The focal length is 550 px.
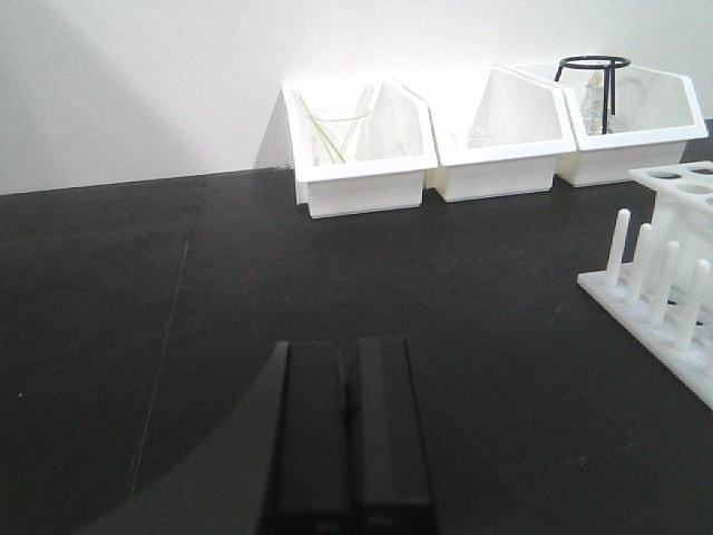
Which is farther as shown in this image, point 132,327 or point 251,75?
point 251,75

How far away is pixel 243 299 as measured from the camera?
0.490 metres

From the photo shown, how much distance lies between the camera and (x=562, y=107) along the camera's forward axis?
0.633 meters

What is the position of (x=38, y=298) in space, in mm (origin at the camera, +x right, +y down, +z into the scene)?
(-283, 50, 514)

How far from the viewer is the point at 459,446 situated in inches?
3.20

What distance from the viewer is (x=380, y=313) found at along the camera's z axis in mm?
456

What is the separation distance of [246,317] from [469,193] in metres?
0.321

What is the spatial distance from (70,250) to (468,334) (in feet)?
1.433

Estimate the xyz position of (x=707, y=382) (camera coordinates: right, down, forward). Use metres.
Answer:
(0.230, 0.088, 0.350)

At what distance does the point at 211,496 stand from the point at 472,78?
802 mm

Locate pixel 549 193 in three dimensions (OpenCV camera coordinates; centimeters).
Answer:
(24.5, -6.0, 65.7)

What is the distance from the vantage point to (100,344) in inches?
17.42

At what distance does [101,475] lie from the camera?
0.325 meters

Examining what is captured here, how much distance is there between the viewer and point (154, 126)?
2.531ft

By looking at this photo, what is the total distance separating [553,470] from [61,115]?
72.6cm

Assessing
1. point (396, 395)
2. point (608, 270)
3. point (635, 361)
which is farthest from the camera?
point (608, 270)

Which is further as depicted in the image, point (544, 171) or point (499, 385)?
point (544, 171)

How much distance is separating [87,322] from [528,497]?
0.370 metres

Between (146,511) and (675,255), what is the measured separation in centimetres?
40.7

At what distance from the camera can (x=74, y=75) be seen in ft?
2.385

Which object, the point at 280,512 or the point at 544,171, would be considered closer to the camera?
the point at 280,512

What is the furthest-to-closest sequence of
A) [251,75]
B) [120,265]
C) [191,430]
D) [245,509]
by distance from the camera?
[251,75], [120,265], [191,430], [245,509]

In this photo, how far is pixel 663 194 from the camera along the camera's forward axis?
405mm
